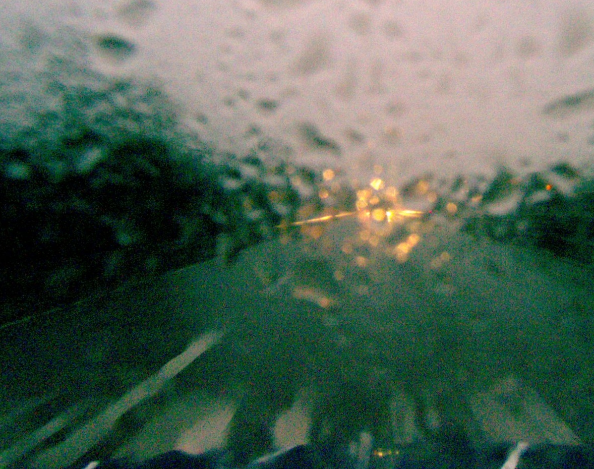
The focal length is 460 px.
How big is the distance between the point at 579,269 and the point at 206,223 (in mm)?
20848

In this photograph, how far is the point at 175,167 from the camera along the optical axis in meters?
24.0

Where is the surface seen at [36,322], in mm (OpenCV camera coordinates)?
(-4291, 1463, 8659)

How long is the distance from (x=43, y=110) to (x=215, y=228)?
20.5m

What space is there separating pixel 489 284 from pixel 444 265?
3672 millimetres

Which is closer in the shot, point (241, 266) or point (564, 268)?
point (564, 268)

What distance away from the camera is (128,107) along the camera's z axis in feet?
71.2

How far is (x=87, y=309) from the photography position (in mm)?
9490

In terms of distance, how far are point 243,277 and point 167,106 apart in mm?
13953

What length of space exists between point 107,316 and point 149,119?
1537 cm

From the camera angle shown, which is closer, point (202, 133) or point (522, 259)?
point (522, 259)

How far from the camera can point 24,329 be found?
8191mm

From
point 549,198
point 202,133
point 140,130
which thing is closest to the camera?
point 140,130

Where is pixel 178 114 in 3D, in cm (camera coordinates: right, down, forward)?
(-558, -593, 2357)

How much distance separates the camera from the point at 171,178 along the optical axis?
85.6ft

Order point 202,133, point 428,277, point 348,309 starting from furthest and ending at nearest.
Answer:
point 202,133 > point 428,277 > point 348,309

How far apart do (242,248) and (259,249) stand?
6.27ft

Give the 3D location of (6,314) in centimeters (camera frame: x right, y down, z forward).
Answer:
(-529, 147, 966)

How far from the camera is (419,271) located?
11.9 metres

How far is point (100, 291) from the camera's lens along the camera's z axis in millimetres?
11851

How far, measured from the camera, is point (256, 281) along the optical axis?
1186 cm

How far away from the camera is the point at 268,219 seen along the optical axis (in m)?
42.2

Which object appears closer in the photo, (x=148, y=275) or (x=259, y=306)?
(x=259, y=306)
